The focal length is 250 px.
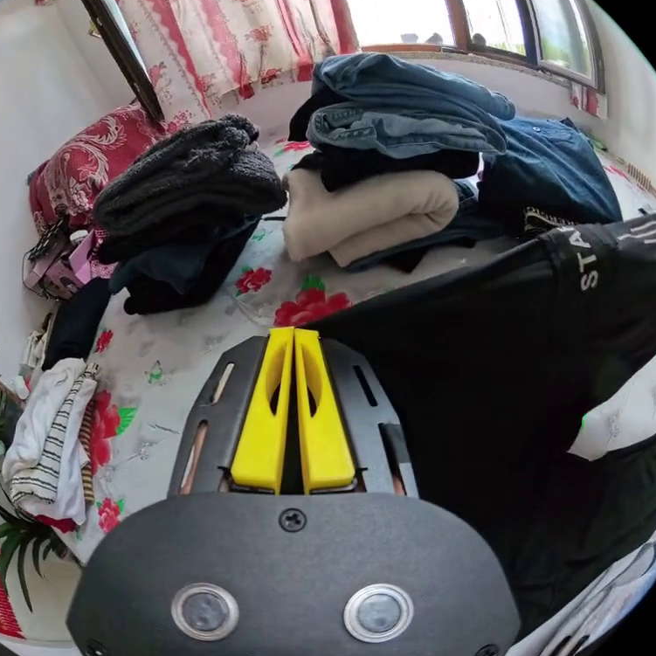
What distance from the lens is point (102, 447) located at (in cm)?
32.2

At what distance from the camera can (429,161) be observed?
0.301 meters

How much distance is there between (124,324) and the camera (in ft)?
1.670

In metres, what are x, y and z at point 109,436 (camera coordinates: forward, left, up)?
(0.335, 0.429, -0.220)

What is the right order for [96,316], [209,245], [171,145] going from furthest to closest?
1. [96,316]
2. [209,245]
3. [171,145]

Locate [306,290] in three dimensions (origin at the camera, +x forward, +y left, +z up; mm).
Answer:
(448, 39, 69)

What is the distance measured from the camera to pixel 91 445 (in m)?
0.326

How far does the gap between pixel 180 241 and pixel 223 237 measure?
0.111 meters

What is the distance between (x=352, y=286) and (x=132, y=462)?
1.671 ft

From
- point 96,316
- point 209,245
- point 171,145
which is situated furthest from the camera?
point 96,316

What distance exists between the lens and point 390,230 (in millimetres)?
378

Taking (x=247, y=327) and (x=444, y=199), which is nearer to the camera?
(x=444, y=199)

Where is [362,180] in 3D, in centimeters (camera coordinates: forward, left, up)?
(33.3, -5.6, 22.1)

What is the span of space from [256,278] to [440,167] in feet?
1.315

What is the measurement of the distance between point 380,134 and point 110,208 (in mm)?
420

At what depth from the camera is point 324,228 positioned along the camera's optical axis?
0.343 metres

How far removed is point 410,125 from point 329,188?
154 millimetres

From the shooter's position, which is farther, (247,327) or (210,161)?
(247,327)

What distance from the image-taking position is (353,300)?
1.360ft

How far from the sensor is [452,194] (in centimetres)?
32.9

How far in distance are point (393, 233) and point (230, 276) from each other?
1.170 ft

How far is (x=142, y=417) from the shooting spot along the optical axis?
1.154 ft
